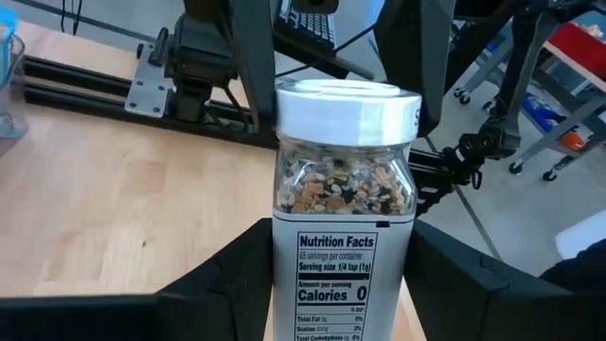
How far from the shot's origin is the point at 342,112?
75 millimetres

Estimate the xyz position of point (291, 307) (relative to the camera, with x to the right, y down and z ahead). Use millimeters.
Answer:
(-4, 40, 91)

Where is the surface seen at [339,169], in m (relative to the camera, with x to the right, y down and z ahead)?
(0.009, -0.001, 0.081)

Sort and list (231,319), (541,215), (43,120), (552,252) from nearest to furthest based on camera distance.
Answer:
(231,319) → (43,120) → (552,252) → (541,215)

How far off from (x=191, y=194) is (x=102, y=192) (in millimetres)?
100

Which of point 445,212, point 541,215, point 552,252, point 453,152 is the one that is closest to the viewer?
point 453,152

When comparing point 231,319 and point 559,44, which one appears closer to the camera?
point 231,319

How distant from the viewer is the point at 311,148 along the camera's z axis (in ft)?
0.266

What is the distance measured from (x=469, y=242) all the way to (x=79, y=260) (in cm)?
222.4

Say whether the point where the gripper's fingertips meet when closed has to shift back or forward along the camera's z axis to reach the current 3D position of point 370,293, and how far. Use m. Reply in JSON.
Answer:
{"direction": "back", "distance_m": 0.020}

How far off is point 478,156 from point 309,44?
44.8cm

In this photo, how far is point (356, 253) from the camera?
0.085 metres

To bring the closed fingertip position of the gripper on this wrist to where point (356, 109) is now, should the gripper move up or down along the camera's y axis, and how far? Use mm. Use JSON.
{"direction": "up", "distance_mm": 35}

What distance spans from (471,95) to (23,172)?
430.5 centimetres

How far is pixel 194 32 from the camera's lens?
1.284 feet

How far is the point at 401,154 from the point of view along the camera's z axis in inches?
3.39

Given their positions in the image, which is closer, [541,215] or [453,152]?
[453,152]

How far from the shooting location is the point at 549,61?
334.7 cm

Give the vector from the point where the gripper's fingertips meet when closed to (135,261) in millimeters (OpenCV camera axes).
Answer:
(-190, 75, 214)

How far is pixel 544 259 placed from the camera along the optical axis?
228.9 cm

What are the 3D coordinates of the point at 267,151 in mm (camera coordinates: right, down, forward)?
(-65, -38, 522)

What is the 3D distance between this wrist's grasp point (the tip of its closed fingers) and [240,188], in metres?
0.354

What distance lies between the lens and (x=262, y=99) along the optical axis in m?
0.083

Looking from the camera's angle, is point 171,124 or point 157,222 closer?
point 157,222

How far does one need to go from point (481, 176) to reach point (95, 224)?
753 millimetres

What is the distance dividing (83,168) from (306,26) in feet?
1.765

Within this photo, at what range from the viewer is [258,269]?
79 millimetres
